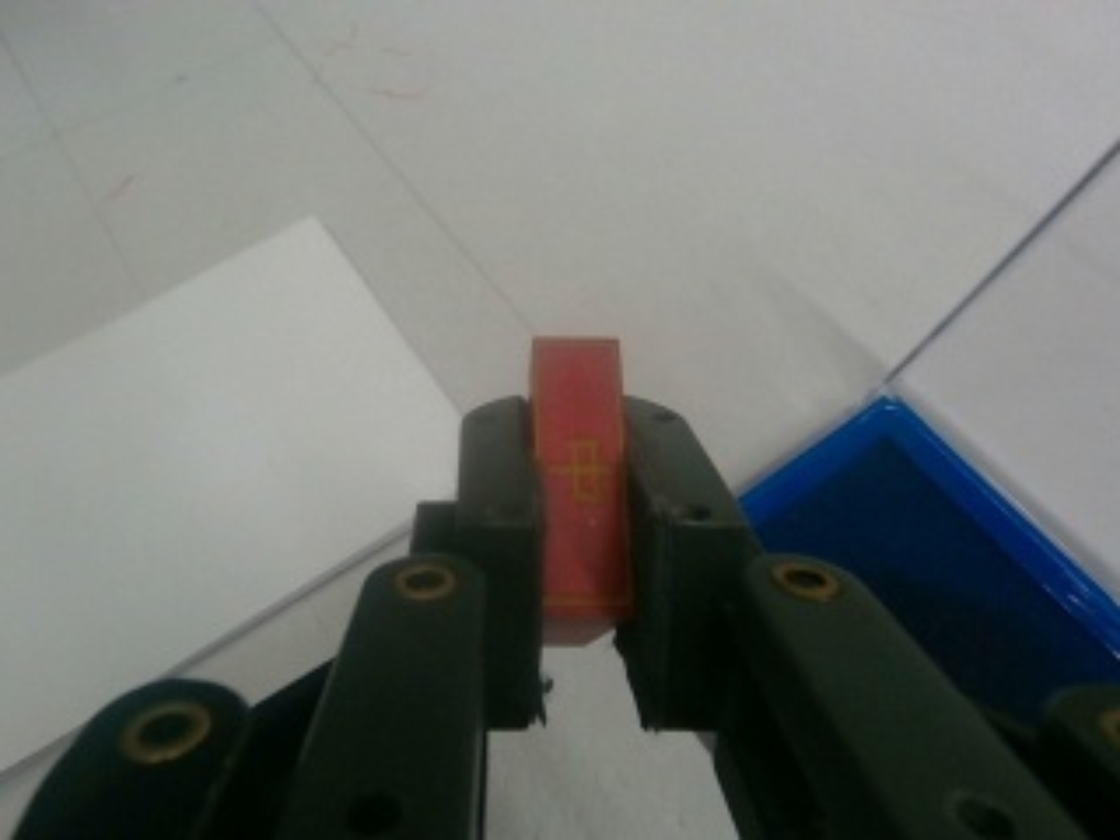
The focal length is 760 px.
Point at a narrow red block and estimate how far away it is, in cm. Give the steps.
Pixel: (575, 362)
Endpoints: (574, 342), (589, 640)
Apparent size = √((589 − 574)² + (640 − 342)²) = 298 px
Actual size ≈ 3.7 cm
Distance = focal length × actual size ÷ apparent size = 760 × 3.7 ÷ 298 = 9.4 cm
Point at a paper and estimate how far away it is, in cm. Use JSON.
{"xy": [106, 505], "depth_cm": 20.1}
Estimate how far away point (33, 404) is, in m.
0.216
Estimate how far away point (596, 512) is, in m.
0.089
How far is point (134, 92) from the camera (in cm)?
28.3
